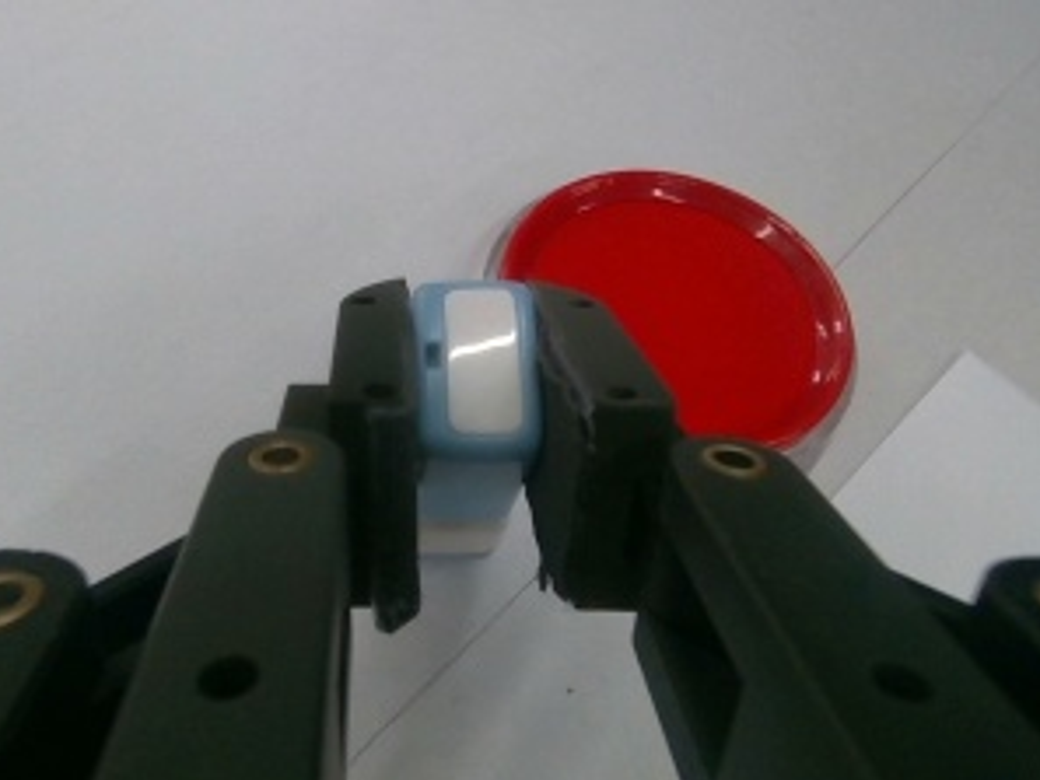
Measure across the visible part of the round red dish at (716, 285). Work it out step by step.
Physical size ≈ 7.3 cm
Edges: (567, 186), (834, 407)
Size in the image = √((834 - 567)² + (407 - 186)²) = 347 px
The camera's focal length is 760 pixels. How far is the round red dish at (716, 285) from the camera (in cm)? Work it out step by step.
Distance = focal length × physical size / size in the image = 760 × 7.3 / 347 = 16.0 cm
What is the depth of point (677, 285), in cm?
16.5
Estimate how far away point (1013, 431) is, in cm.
16.7
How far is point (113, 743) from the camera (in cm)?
4.8
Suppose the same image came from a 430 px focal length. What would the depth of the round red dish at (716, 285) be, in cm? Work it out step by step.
Distance = focal length × physical size / size in the image = 430 × 7.3 / 347 = 9.0 cm
